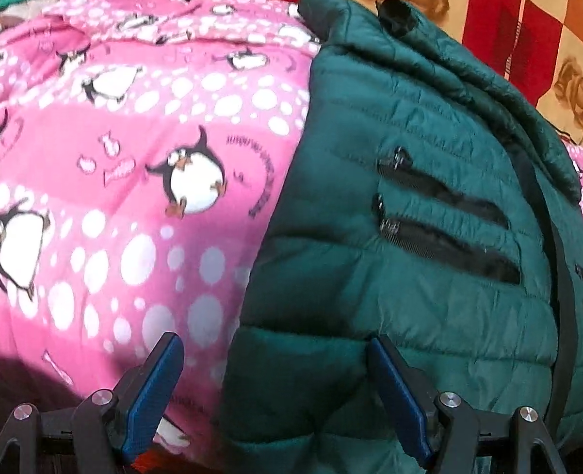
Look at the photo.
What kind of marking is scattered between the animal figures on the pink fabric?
White polka dots are scattered between the animal figures.
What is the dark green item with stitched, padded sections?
A quilted jacket
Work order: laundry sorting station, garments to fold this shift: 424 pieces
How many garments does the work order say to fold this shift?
The work order says to fold 424 pieces.
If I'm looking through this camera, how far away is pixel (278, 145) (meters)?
0.168 metres.
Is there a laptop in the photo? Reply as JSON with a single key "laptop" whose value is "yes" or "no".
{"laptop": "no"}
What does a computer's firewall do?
A firewall monitors network traffic and blocks connections that its rules do not allow.
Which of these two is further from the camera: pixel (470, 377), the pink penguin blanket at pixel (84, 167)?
The pink penguin blanket at pixel (84, 167) is more distant.
